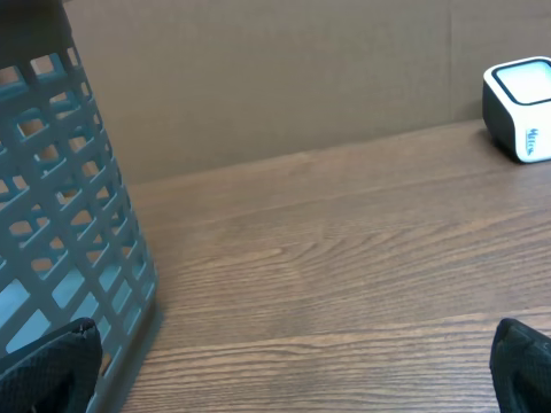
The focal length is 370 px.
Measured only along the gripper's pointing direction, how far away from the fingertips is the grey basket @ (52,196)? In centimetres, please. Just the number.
14.0
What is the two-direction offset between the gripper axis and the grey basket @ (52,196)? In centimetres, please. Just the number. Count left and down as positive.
14.9, 2.3
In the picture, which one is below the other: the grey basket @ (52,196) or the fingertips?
the fingertips
